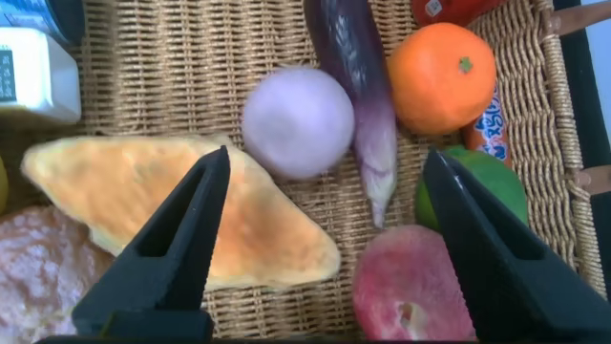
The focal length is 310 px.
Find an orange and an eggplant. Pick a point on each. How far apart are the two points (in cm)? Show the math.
Orange: pixel (442, 71), depth ≈ 19.1 cm
Eggplant: pixel (340, 23), depth ≈ 18.0 cm
Gap in the image plane ≈ 6.9 cm
Depth gap = 19.1 − 18.0 = 1.1 cm
Total distance = √(gap in the image plane² + depth gap²) = √(6.9² + 1.1²) = 7.0 cm
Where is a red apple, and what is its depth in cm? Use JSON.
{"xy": [408, 301], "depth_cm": 16.2}
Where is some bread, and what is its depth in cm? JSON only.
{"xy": [53, 264], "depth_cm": 13.3}
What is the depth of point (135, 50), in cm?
19.7
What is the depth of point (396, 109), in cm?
21.1
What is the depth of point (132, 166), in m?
0.135
